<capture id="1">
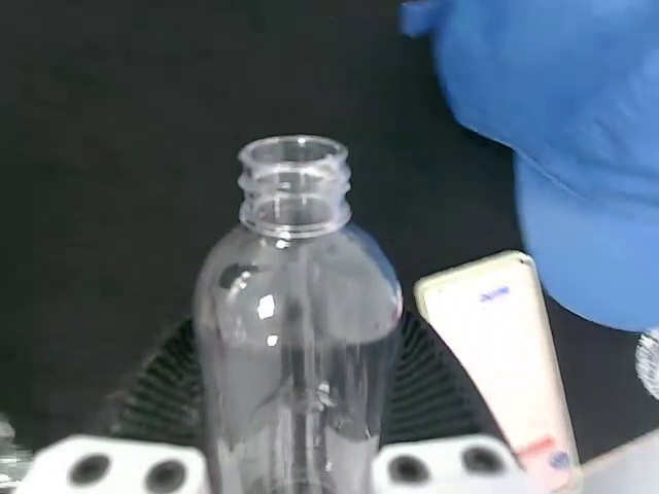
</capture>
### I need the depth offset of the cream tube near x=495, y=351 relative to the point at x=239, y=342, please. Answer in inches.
7.4 in

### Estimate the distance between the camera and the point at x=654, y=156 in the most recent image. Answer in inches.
8.4 in

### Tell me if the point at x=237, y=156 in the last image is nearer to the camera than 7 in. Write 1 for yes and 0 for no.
0

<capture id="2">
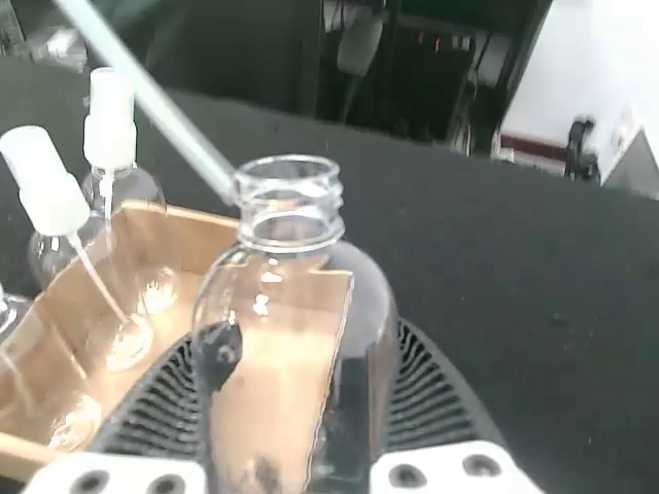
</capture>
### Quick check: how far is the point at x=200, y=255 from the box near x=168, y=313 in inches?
1.6 in

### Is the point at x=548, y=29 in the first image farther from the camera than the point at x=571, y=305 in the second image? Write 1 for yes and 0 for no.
0

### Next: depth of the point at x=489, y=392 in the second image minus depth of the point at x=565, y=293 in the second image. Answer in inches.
-2.1 in

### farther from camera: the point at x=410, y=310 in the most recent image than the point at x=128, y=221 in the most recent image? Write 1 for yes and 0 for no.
1

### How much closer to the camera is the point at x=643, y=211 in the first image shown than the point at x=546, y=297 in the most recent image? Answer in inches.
2.3 in

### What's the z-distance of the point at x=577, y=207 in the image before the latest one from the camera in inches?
10.7 in

